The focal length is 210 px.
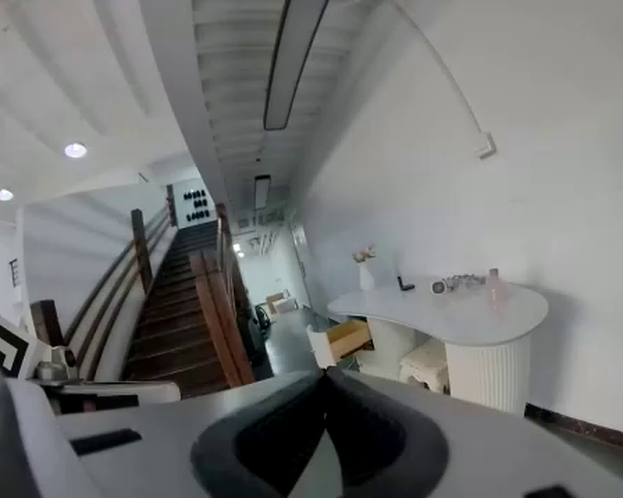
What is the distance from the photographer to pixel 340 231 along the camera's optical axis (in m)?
2.28

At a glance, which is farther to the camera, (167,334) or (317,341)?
(167,334)

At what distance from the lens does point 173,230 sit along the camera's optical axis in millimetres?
4641

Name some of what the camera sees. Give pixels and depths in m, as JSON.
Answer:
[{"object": "hair dryer", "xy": [455, 284], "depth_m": 0.794}, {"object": "drawer", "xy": [348, 340], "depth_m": 1.007}]

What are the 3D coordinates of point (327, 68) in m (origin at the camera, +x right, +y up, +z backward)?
(0.107, 1.533, -1.499)

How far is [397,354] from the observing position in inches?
38.78

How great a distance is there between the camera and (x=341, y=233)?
224.5 centimetres

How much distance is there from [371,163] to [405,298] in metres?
1.03

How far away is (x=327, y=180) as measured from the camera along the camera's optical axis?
2.27m

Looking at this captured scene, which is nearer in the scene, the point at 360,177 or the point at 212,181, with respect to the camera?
the point at 360,177

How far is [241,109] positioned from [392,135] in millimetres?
1414

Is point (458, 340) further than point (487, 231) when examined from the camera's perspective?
No

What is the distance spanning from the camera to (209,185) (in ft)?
8.68

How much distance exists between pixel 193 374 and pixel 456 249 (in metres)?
2.17

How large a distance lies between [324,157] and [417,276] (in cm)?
159.3

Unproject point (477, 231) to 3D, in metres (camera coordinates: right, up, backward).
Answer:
(0.772, 0.094, -0.816)

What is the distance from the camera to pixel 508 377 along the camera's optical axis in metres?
0.38

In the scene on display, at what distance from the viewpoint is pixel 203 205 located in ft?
17.27
